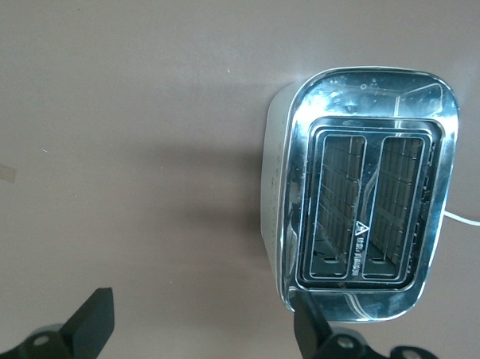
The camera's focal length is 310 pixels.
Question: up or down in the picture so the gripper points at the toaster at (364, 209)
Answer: Up.

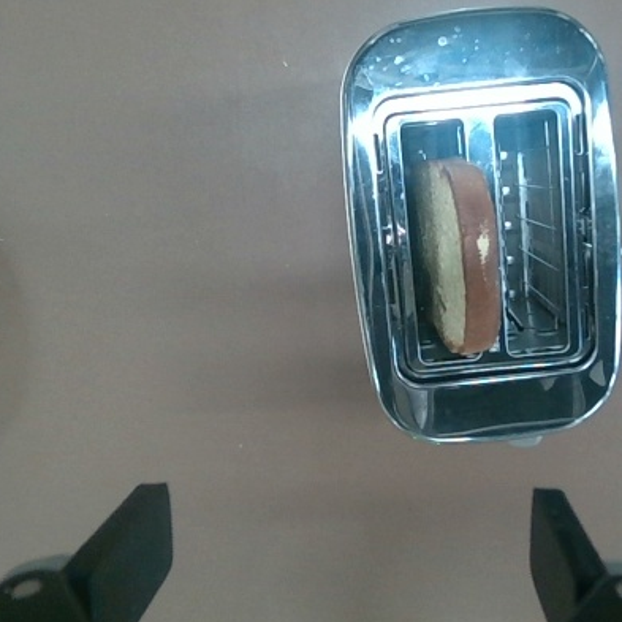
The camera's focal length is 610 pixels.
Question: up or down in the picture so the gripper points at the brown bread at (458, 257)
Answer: Up.

